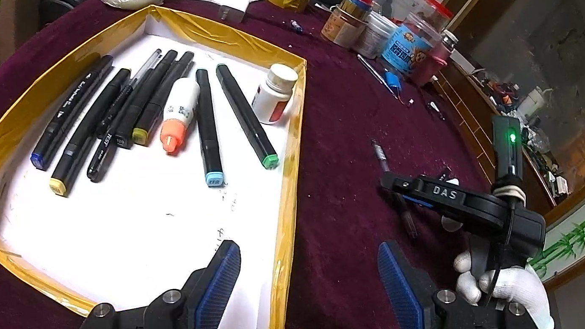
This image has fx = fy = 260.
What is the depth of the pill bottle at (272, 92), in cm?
24.4
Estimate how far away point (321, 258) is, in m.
0.20
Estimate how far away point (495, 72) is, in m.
1.15
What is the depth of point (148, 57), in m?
0.23
